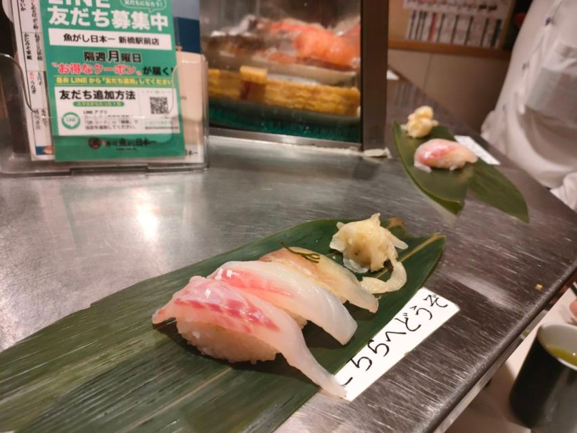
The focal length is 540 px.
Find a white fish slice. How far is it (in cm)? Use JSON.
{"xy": [325, 276], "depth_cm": 28.5}
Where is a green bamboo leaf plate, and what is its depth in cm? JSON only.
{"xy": [459, 178], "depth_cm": 46.4}
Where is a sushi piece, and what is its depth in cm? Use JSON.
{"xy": [240, 328], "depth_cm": 24.2}
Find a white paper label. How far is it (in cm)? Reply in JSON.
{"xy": [396, 340], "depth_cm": 27.3}
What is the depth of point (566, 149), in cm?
65.5
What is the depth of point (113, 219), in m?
0.345
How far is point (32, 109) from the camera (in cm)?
35.3
